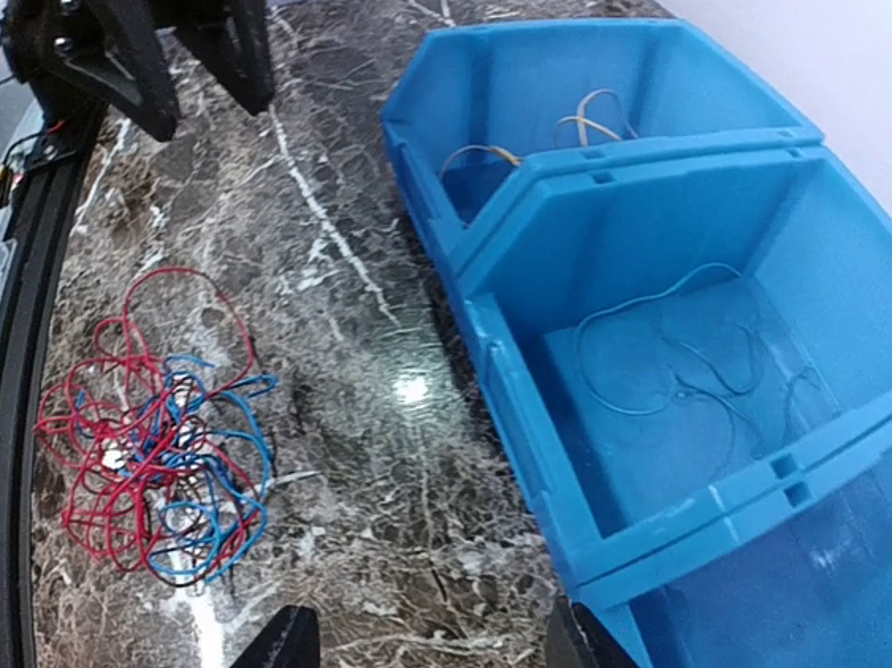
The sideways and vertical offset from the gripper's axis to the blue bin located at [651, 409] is 12.2 centimeters right and 6.2 centimeters down.
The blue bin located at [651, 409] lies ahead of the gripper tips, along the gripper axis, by 18.3 centimeters.
